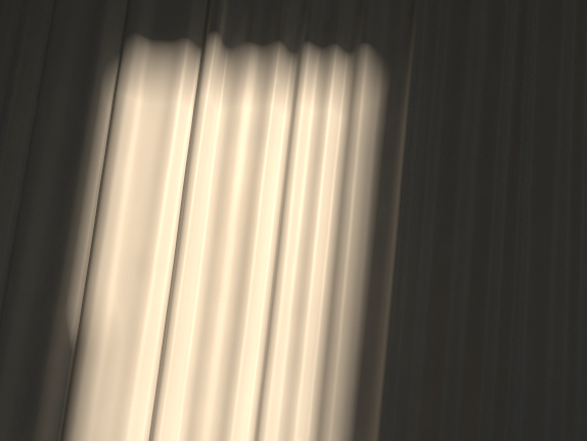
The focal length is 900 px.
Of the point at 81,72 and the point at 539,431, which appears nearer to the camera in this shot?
the point at 539,431

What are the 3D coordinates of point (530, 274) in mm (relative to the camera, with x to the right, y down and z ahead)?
(1461, 336, 5575)

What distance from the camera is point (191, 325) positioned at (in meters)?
5.76

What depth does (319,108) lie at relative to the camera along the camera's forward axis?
20.1 ft

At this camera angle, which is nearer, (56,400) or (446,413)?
(446,413)

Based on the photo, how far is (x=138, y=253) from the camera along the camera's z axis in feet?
19.5

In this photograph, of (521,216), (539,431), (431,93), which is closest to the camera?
(539,431)

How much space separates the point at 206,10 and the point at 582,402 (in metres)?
3.63

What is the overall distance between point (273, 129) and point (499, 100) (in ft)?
4.80

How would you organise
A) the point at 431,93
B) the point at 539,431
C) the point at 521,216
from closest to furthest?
the point at 539,431 < the point at 521,216 < the point at 431,93

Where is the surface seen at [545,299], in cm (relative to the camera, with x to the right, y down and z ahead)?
(153, 48, 547)

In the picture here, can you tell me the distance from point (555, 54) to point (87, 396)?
12.2 ft

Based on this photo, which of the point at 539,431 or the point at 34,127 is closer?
the point at 539,431

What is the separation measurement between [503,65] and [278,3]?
157 cm

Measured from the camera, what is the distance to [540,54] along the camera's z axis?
6080mm

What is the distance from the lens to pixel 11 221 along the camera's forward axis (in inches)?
244

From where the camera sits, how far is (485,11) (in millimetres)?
6201

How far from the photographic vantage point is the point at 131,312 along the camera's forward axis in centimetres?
579

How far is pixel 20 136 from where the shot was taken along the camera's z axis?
6366mm

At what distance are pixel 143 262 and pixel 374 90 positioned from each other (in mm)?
1890

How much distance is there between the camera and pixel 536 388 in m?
5.31

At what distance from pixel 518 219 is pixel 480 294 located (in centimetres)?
53

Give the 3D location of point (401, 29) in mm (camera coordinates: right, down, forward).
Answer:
(716, -1249, 6250)
